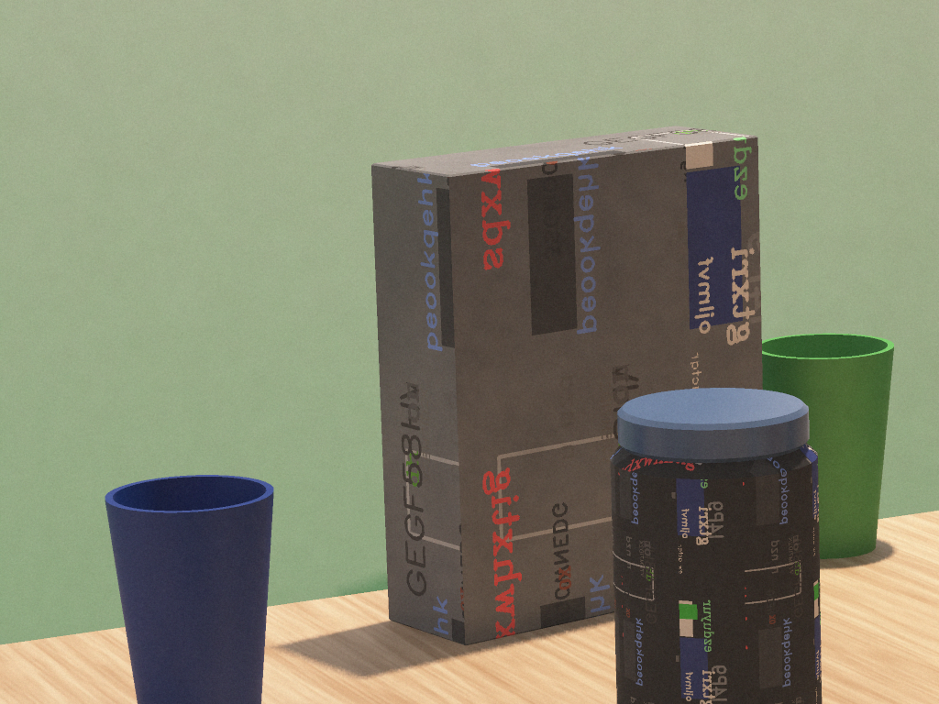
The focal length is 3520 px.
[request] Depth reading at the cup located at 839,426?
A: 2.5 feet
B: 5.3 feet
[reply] B: 5.3 feet
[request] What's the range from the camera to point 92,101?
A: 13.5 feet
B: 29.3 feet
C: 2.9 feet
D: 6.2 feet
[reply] A: 13.5 feet
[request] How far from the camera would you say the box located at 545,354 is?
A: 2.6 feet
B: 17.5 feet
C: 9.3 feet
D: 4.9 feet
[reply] D: 4.9 feet
